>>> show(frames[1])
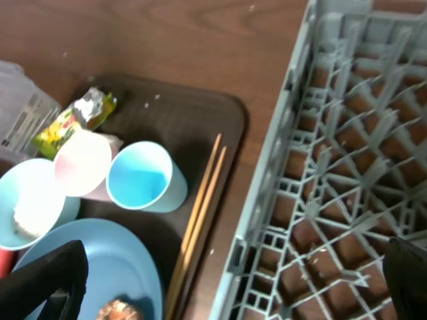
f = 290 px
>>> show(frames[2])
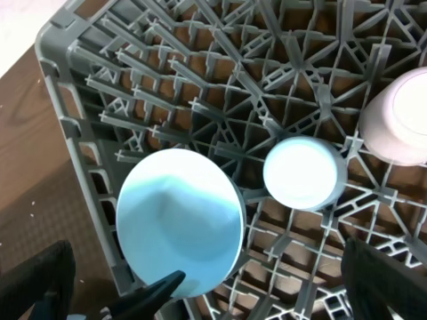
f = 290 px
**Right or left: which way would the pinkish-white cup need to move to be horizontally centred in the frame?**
left

